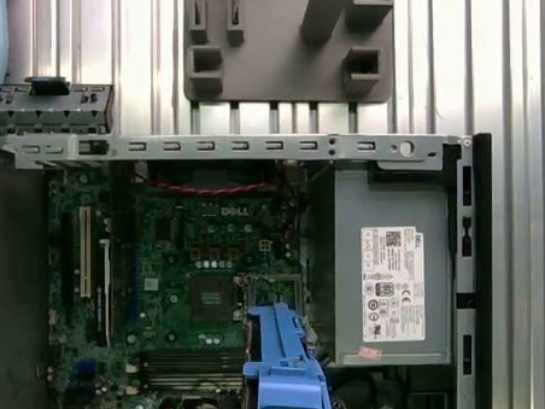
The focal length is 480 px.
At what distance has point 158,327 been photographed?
0.451 m

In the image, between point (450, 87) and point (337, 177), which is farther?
point (450, 87)

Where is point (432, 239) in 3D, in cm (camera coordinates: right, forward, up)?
(10.8, 32.6, -2.4)

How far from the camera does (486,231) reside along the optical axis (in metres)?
0.315

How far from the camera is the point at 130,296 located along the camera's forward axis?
431 millimetres

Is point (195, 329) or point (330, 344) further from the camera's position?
point (195, 329)

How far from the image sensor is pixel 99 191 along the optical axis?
17.86 inches

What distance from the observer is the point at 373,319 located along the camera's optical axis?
0.322 metres

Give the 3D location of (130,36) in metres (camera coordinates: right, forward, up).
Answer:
(-0.142, 0.480, 0.168)

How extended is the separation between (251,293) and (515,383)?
28.7 cm

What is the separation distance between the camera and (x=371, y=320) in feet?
1.055

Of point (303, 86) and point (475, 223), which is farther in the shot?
point (303, 86)

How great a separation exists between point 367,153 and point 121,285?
235mm

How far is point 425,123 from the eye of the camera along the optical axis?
1.615 feet

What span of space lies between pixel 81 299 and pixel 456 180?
34.7cm

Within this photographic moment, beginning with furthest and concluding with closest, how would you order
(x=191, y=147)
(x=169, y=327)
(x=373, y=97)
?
(x=373, y=97) → (x=169, y=327) → (x=191, y=147)

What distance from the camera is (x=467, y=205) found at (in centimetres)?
31.9

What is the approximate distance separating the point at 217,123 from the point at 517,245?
0.328 m

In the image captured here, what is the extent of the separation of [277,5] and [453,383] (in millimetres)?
375

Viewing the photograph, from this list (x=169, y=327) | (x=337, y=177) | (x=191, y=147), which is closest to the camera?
(x=191, y=147)

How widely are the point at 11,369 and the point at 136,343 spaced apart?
116 mm

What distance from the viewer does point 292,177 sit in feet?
1.518

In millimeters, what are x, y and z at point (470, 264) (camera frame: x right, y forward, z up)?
(131, 317, -40)
